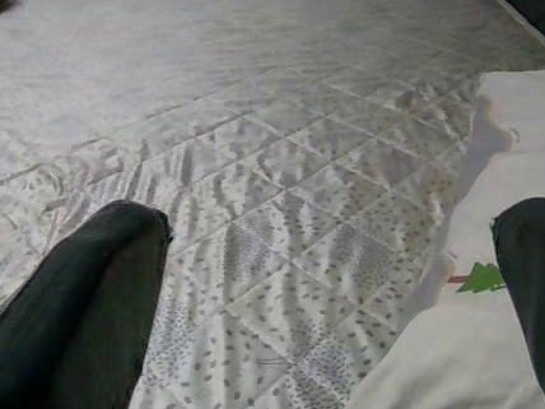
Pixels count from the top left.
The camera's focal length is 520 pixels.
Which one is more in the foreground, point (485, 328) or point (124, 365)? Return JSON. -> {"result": "point (124, 365)"}
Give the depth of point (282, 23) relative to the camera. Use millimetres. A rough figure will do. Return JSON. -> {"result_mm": 1106}
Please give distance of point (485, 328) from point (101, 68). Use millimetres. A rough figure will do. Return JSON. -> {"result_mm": 824}
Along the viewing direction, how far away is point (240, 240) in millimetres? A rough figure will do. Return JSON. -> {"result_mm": 614}
